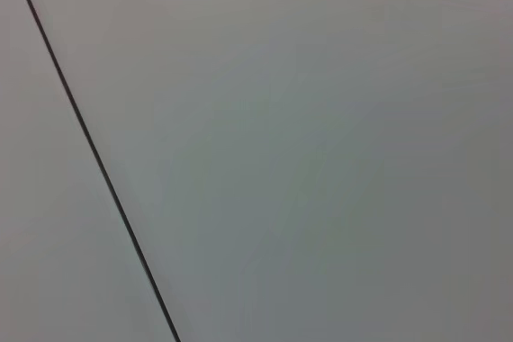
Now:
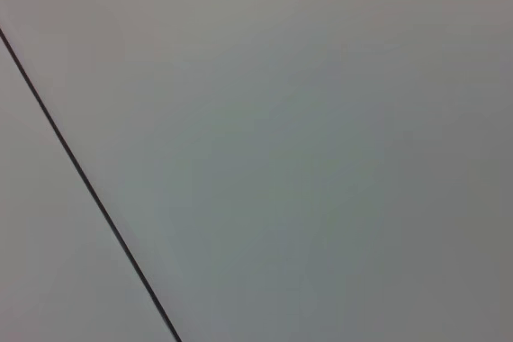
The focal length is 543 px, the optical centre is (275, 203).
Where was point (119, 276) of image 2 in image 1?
[103, 216]
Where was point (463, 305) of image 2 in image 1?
[422, 283]
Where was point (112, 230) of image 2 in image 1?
[102, 172]
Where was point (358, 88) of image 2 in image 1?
[355, 65]
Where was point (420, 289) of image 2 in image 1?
[385, 264]
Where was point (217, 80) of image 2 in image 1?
[219, 38]
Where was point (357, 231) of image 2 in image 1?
[334, 203]
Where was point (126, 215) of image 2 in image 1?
[116, 159]
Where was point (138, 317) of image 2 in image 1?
[117, 257]
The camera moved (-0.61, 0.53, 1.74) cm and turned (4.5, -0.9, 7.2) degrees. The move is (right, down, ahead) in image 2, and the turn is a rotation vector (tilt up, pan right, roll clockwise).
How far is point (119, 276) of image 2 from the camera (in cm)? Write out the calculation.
Match in image 1: (103, 216)
Lens distortion: small
Corrected for the turn = (103, 216) rotated by (-4.5, 0.9, -7.2) degrees = (117, 280)
Disparity in y = 280 − 276 = 4 px, too small to triangulate
Estimated depth ≈ 39.2 cm
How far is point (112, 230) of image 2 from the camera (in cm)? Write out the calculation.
Match in image 1: (102, 172)
Lens distortion: small
Corrected for the turn = (102, 172) rotated by (-4.5, 0.9, -7.2) degrees = (111, 236)
Disparity in y = 236 − 230 = 6 px, too small to triangulate
Estimated depth ≈ 39.9 cm
